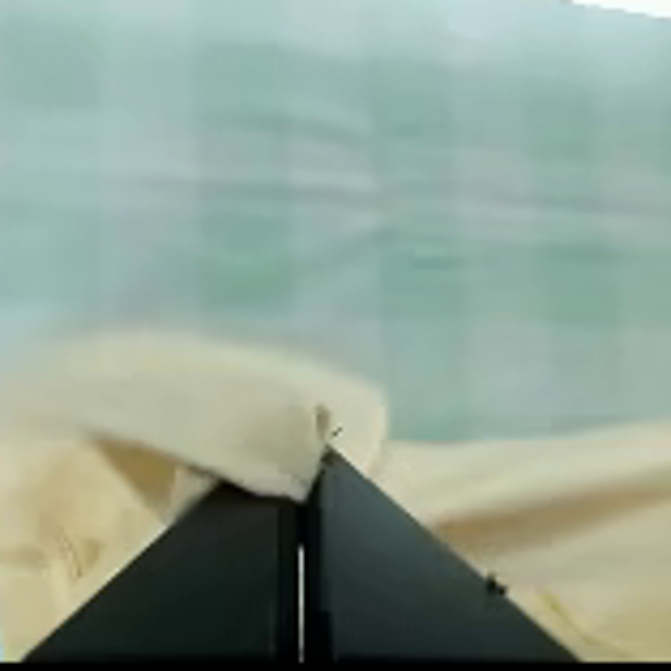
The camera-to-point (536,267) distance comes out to 46.3 cm.
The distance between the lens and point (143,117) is 40.9 cm.
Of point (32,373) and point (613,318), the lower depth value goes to point (32,373).
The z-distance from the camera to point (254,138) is 42.5 cm.
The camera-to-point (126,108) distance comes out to 40.7 cm.
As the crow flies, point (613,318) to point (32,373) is 25.9 cm.
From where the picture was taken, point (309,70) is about 44.1 cm away.
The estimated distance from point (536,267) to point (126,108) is 19.2 cm.
